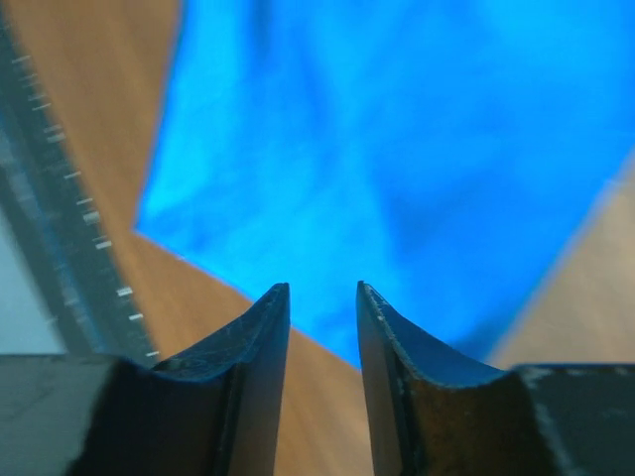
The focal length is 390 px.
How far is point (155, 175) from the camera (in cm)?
27.2
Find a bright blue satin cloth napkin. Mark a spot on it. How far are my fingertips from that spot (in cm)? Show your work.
Where the fingertips would meet: at (321, 291), depth ≈ 14.9 cm
Bright blue satin cloth napkin: at (420, 149), depth ≈ 20.3 cm
Ahead = object depth − fingertip depth = 20.3 − 14.9 = 5.4 cm
Right of the fingertips ≈ 5.1 cm
Down from the fingertips ≈ -6.7 cm
Straight-line distance = √(ahead² + right² + down²) = √(5.4² + 5.1² + (-6.7)²) = 10.0 cm
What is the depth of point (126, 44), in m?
0.263
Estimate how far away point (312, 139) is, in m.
0.225
